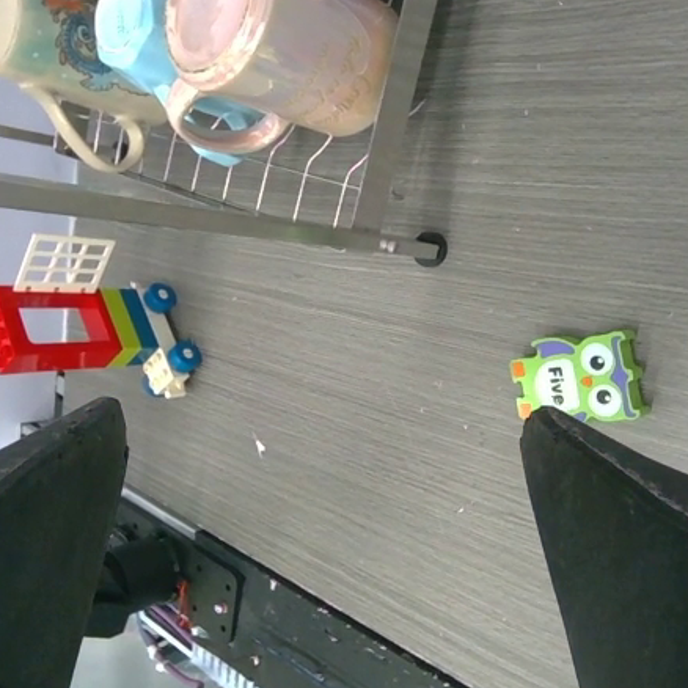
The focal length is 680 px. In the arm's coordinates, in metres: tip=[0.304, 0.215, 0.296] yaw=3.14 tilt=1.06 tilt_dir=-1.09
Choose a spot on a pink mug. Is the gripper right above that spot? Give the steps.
Pink mug: pixel (281, 33)
Spot straight below the gripper: (665, 369)
Gap right in the image ≈ -0.138 m
Gap up in the image ≈ 0.171 m
Image right, in the arm's axes = (cos(yaw), sin(yaw)) = (cos(3.14), sin(3.14)) = (-1.000, 0.002)
Image up, in the arm's axes = (-sin(yaw), cos(yaw)) = (-0.002, -1.000)
Move = gap right × image right + gap up × image up = -0.138 × (-1.000, 0.002) + 0.171 × (-0.002, -1.000) = (0.138, -0.171) m
Goal = tip + move = (0.304, 0.215) + (0.138, -0.171) = (0.442, 0.044) m
Length of the move = √(0.138² + (-0.171)²) = 0.220 m
Lined up (within 0.02 m)? 0.220 ≥ 0.02, so no
